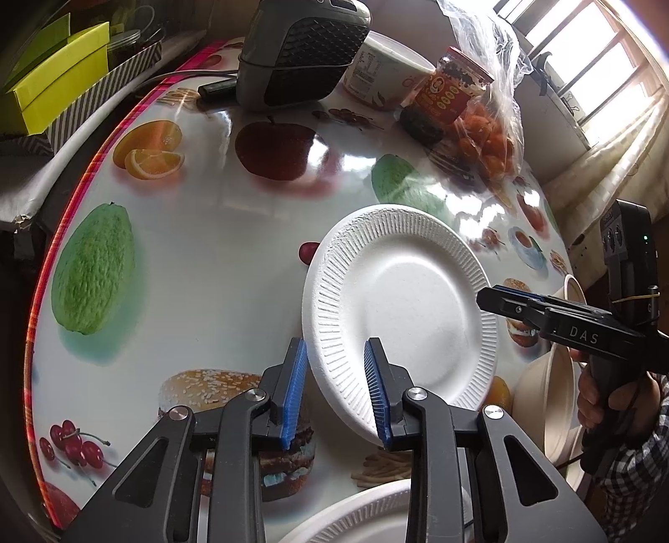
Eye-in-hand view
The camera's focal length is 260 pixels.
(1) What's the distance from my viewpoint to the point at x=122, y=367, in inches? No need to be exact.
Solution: about 4 inches
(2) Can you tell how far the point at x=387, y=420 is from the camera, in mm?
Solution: about 71 millimeters
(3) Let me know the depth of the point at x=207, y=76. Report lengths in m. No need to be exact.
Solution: about 0.20 meters
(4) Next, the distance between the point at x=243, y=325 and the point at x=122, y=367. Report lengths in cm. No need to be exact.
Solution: about 8 centimeters
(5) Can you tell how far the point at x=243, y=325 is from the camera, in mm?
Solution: about 140 millimeters
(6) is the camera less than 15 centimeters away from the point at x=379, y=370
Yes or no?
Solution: yes
